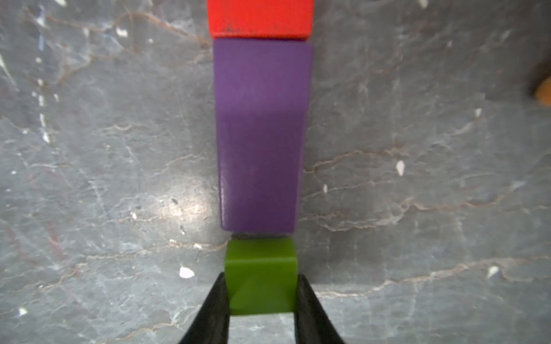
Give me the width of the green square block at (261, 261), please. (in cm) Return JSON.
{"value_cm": 3.1}
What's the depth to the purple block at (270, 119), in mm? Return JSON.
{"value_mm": 61}
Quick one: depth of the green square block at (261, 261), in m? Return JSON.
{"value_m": 0.081}
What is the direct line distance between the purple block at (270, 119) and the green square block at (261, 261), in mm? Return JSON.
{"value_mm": 54}
